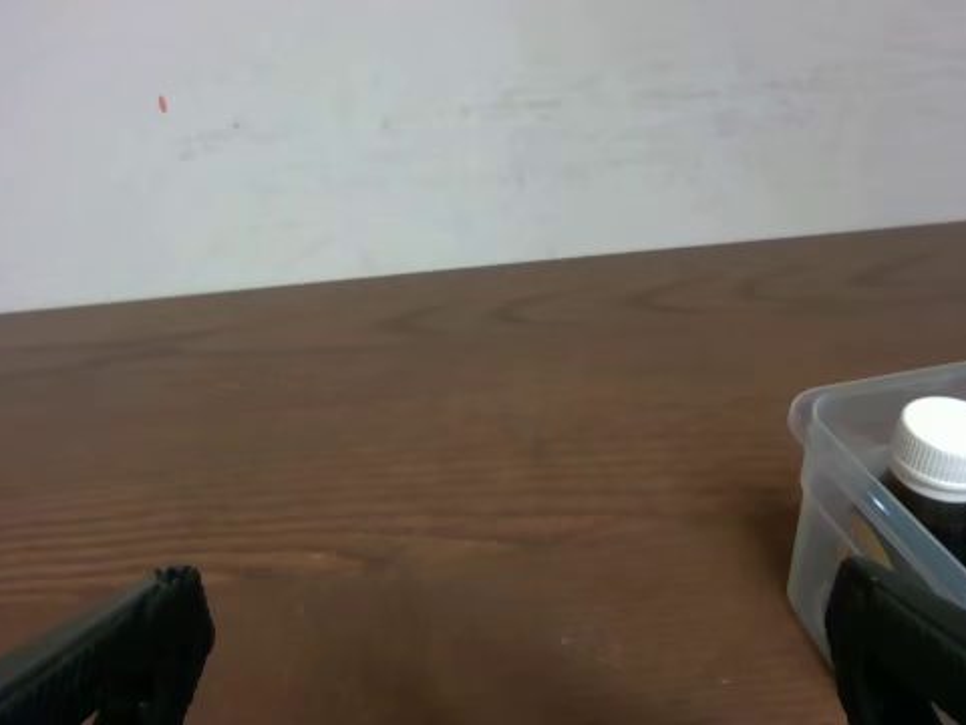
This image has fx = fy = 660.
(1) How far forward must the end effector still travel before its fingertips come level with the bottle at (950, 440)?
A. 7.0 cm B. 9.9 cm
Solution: B.
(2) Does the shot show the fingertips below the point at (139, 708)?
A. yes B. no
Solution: B.
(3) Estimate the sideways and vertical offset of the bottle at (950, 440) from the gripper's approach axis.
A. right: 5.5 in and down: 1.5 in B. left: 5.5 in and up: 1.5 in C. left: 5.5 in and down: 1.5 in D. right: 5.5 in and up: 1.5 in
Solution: A.
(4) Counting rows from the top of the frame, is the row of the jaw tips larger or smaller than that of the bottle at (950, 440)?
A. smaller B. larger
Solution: B.
